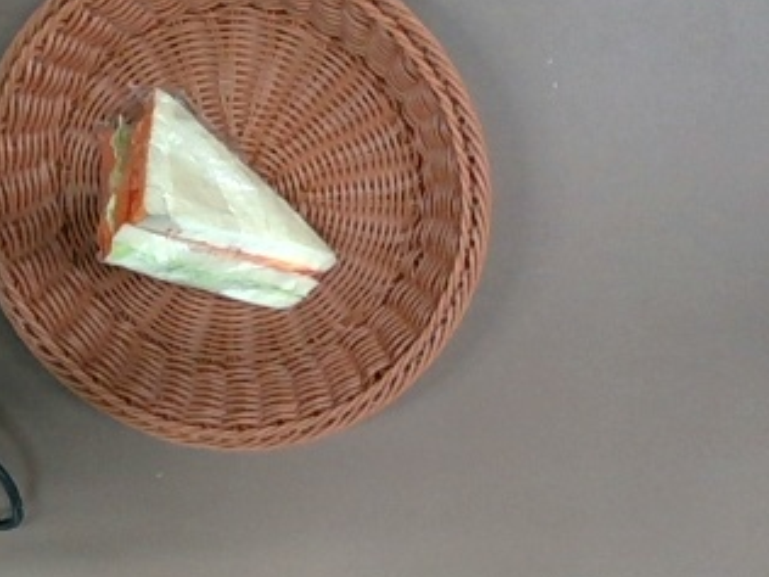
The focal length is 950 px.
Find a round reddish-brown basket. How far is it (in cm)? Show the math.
Position in the image: (283, 42)
Edges: (2, 306), (459, 77)
Apparent size = √((459 − 2)² + (306 − 77)²) = 511 px
Real size ≈ 29.1 cm
Distance from the camera = focal length × real size ÷ apparent size = 950 × 29.1 ÷ 511 = 54.1 cm
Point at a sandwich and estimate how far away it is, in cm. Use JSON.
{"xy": [191, 217], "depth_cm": 47.0}
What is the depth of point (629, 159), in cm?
57.5
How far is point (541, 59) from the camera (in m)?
0.56
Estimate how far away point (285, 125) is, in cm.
55.2
